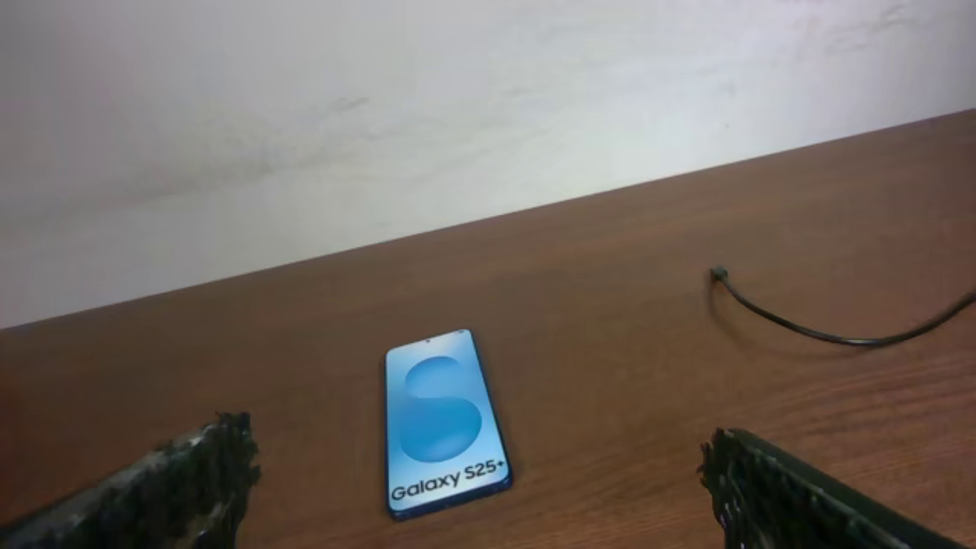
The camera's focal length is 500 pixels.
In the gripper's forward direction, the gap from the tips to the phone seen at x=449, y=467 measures 15 centimeters.
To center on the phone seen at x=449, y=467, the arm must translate left.
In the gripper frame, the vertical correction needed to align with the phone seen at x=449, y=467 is 16 centimeters down.
